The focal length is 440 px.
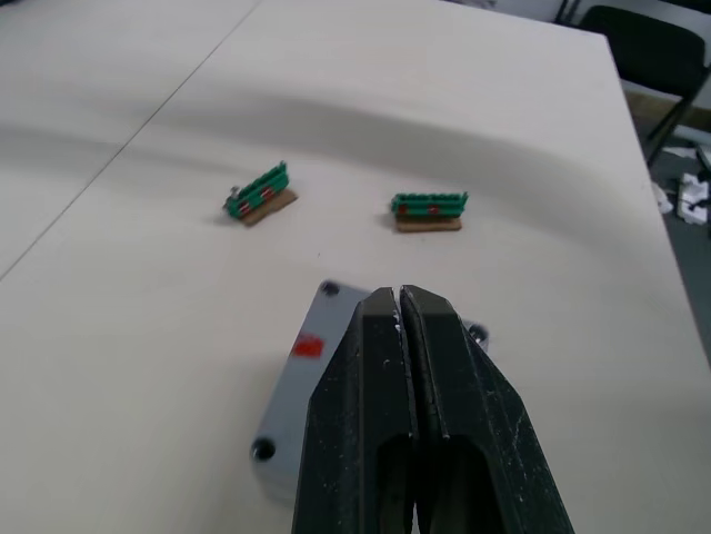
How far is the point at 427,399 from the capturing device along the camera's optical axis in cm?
6.2

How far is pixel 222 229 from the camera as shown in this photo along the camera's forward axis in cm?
25.2

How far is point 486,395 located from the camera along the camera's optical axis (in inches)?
2.47

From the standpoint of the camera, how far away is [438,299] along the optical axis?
0.263ft

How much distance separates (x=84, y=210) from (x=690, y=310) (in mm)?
353

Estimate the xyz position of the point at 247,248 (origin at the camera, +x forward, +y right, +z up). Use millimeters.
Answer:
(245, -62, 10)

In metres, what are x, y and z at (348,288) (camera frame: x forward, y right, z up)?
(0.175, -0.004, -0.009)

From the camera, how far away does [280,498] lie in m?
0.161

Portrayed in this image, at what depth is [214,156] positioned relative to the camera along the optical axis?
29.3 centimetres

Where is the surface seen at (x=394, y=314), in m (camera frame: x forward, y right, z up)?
(0.076, 0.007, -0.008)

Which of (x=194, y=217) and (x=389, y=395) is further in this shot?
(x=194, y=217)

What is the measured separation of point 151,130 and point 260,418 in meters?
0.225

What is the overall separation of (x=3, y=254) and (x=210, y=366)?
0.444ft

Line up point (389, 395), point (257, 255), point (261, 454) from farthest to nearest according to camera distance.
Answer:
point (257, 255), point (261, 454), point (389, 395)

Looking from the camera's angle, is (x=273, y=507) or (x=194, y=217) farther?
(x=194, y=217)

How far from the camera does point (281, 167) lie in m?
0.266

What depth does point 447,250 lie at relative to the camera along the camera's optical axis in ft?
0.848

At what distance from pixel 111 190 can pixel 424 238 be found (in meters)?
0.192

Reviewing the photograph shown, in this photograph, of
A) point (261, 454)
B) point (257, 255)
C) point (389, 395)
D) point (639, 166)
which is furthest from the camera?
point (639, 166)

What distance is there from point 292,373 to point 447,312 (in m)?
0.086

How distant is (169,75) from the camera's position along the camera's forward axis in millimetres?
352

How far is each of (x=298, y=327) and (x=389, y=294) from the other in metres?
0.137

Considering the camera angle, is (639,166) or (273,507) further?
(639,166)
